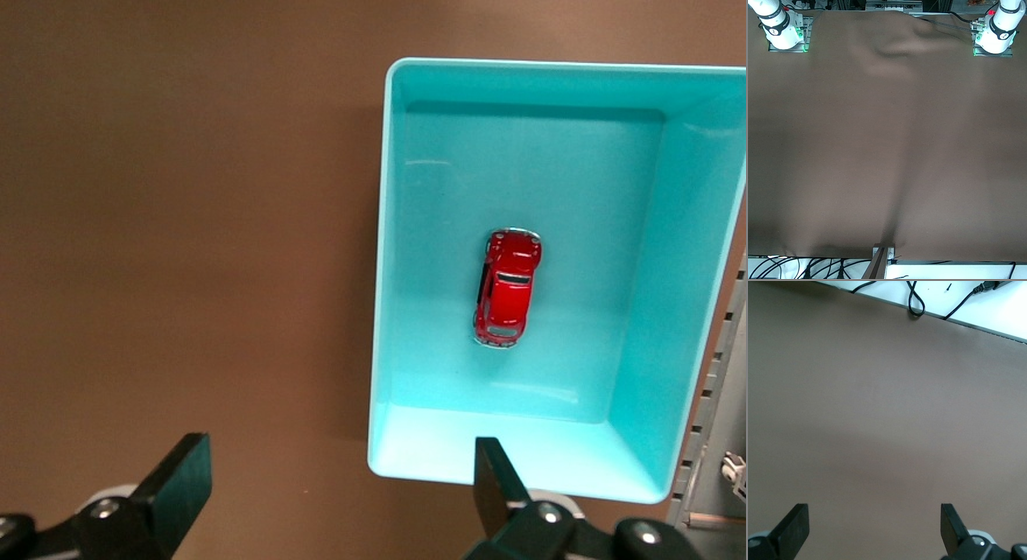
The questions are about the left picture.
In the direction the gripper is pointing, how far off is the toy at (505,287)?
19.6 centimeters
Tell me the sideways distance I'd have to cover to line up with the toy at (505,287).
right by 11.5 centimeters
